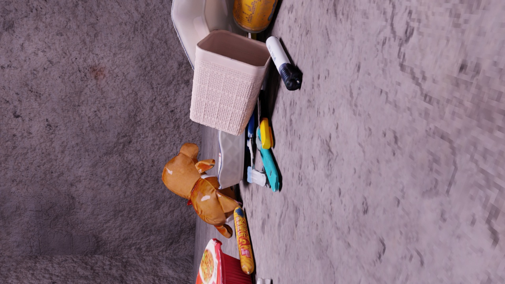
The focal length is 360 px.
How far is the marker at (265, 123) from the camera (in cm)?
51.1
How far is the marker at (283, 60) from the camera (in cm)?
42.1
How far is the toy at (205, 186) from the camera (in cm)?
77.1
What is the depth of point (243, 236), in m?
0.60
